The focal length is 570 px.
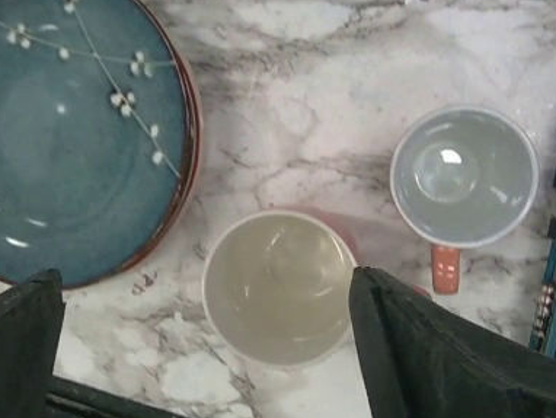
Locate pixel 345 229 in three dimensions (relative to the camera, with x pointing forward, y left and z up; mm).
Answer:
(383, -44, -13)

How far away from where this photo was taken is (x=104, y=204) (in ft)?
1.204

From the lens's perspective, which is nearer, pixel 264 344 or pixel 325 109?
pixel 264 344

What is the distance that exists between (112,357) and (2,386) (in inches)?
13.25

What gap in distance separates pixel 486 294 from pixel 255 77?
205 mm

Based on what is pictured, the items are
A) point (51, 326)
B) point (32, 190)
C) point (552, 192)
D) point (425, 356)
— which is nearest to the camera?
point (425, 356)

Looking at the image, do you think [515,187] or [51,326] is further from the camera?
[515,187]

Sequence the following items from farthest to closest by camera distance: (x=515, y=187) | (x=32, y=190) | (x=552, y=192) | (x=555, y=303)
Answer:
(x=32, y=190) > (x=552, y=192) > (x=555, y=303) > (x=515, y=187)

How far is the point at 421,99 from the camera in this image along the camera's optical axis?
368 mm

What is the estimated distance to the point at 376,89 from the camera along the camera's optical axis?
37.3cm

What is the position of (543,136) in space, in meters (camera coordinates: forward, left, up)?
(0.357, -0.160, 0.044)

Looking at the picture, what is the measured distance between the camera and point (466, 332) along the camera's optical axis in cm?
9.9

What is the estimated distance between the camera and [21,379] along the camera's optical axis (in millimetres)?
113

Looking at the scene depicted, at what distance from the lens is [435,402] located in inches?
3.63

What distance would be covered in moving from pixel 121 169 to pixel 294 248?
12.6 cm

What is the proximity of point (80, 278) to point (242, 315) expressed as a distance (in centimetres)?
12.0

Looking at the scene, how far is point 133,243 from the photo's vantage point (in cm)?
35.3

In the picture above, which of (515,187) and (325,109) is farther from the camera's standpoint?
(325,109)

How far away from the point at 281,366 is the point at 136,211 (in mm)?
136

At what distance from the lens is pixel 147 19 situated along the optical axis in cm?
33.7

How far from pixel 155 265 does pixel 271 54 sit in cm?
17.0

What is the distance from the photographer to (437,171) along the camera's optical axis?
0.365m

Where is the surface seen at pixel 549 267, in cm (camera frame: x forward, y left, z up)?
(35.6, -16.3, -3.5)
